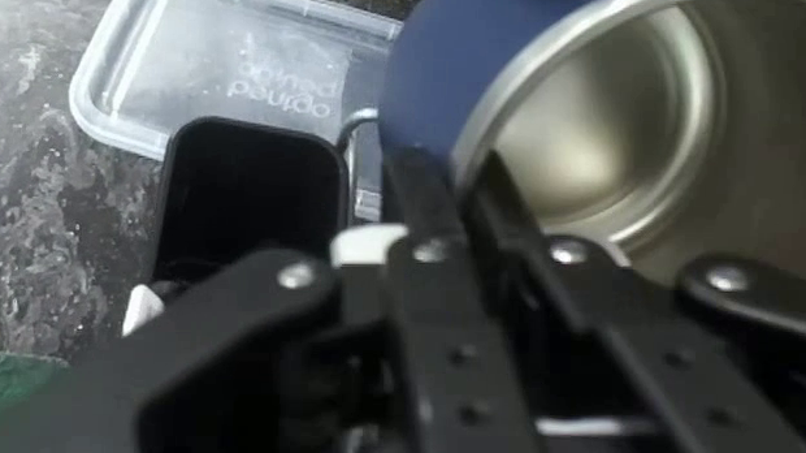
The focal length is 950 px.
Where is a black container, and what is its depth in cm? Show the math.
Location: (254, 194)
Edges: (159, 199), (348, 207)
Span in pixels = √((348 − 159)² + (207 − 199)²) = 189 px
Actual span ≈ 6.2 cm
Depth = focal length × actual span / span in pixels = 950 × 6.2 / 189 = 31.2 cm
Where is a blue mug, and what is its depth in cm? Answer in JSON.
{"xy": [715, 109], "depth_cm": 20.6}
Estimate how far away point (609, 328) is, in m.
0.10
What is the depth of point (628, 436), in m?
0.10
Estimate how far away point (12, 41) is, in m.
0.55
